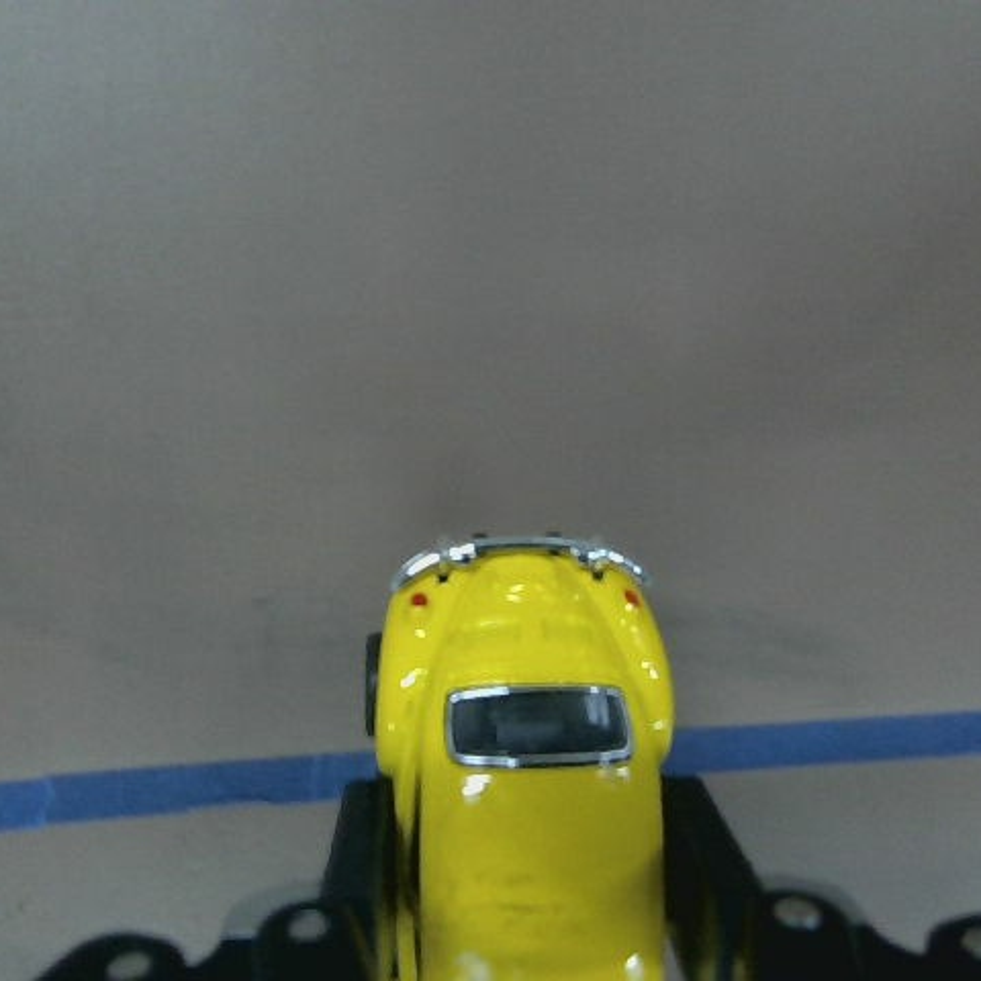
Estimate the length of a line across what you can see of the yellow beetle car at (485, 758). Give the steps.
True size ≈ 4.2 cm
Edge pixels: (377, 758), (665, 758)
Size in the image = 665 - 377 = 288 px
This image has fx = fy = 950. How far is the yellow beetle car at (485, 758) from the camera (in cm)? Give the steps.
Distance from the camera = focal length · true size / size in the image = 950 · 4.2 / 288 = 13.9 cm
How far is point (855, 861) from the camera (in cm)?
20.7
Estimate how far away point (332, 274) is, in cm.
17.7
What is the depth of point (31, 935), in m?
0.187
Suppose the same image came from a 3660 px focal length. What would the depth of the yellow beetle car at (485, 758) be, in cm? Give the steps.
Distance from the camera = focal length · true size / size in the image = 3660 · 4.2 / 288 = 53.4 cm
